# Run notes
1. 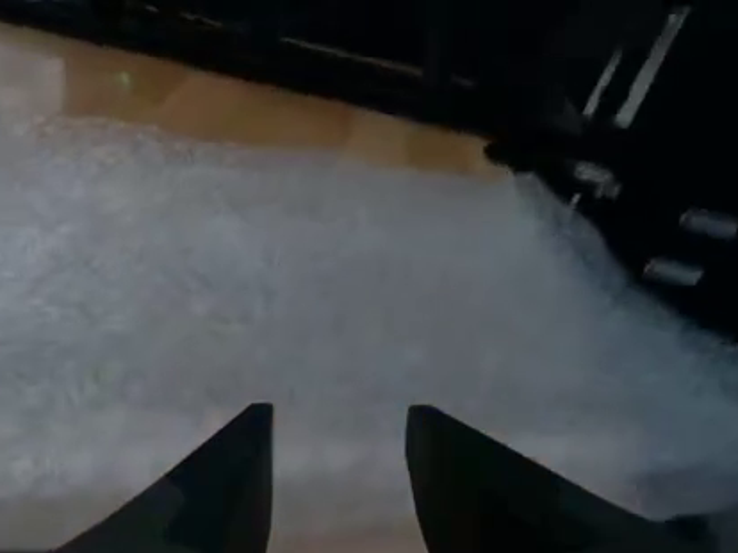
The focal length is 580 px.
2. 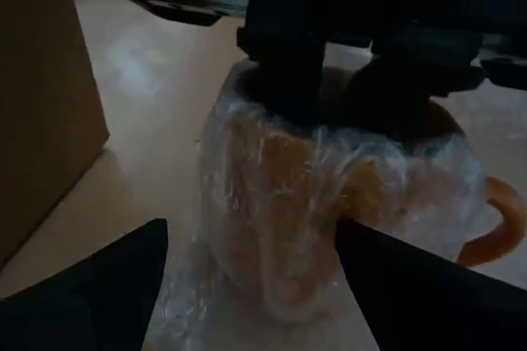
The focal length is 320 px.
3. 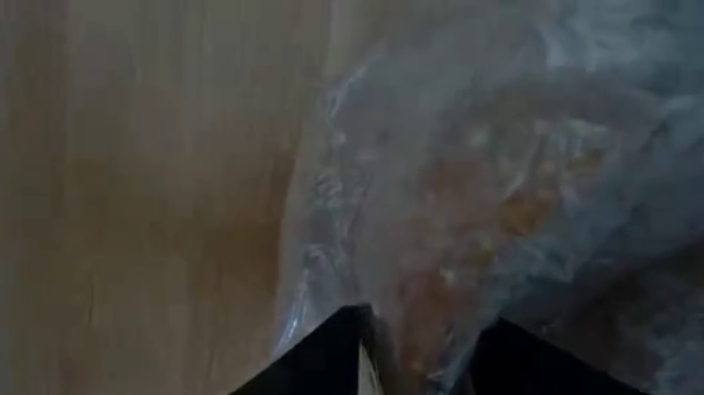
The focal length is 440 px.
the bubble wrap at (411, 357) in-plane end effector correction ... Left 0.001 m and down 0.003 m
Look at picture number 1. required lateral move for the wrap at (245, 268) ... Left
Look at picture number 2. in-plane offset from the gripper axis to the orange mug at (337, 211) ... Right 0.032 m and up 0.004 m
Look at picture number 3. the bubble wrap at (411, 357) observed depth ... 0.101 m
